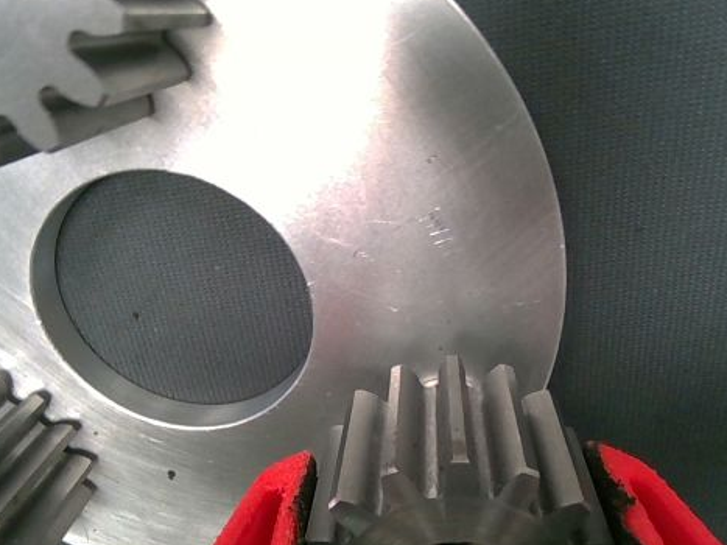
distance between the surface at (380, 376) and the surface at (396, 486):
3.7 cm.
range to the surface at (396, 486):
7.3 cm.
the surface at (380, 376) depth (from camera):
11.0 cm.
the surface at (653, 349) to the surface at (579, 301) straight line:
1.8 cm.
the surface at (558, 455) to the surface at (203, 413) straight line:
7.3 cm.
